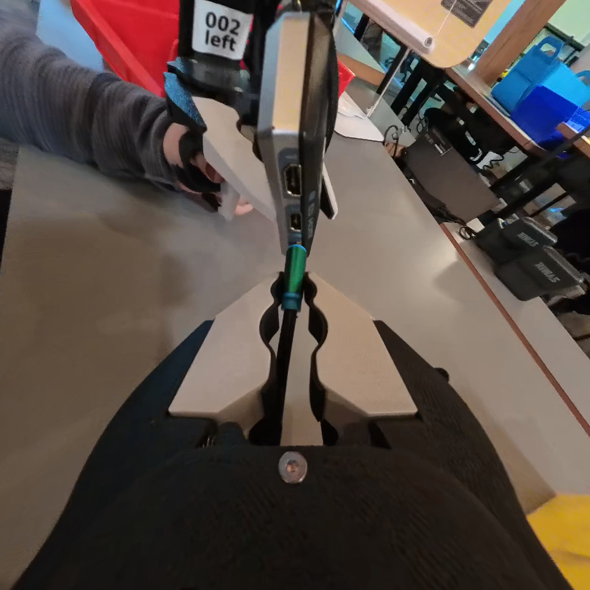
Operator: Pick the farther one: the surface at (351, 458) or the surface at (584, 64).
Robot: surface at (584, 64)
Operator: Does the surface at (15, 235) sit beyond the 400 mm mark from the camera? Reply YES or NO.
Robot: NO
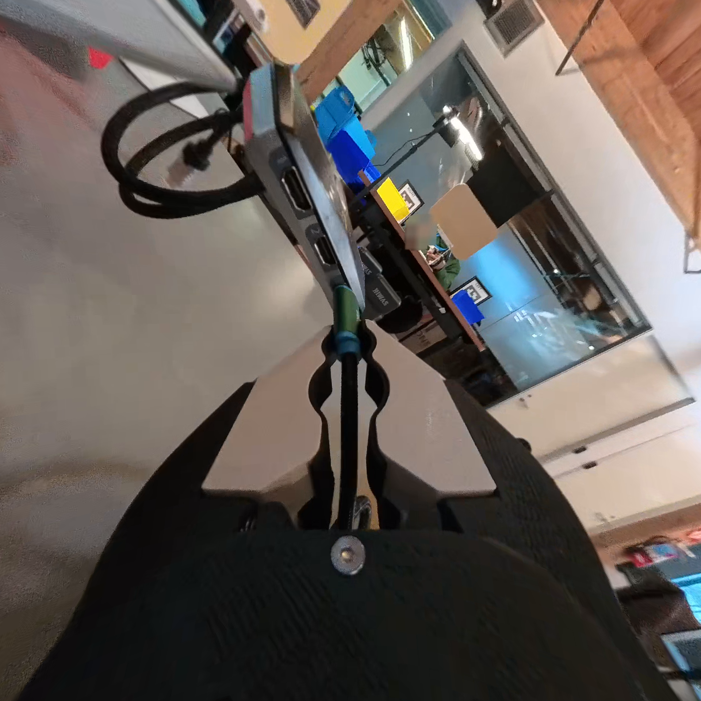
Operator: Pick the farther one: the surface at (89, 151) or the surface at (695, 654).
Robot: surface at (695, 654)
Operator: Does the surface at (604, 588) sit beyond the 100 mm mark from the camera? Reply YES or NO.
Robot: NO
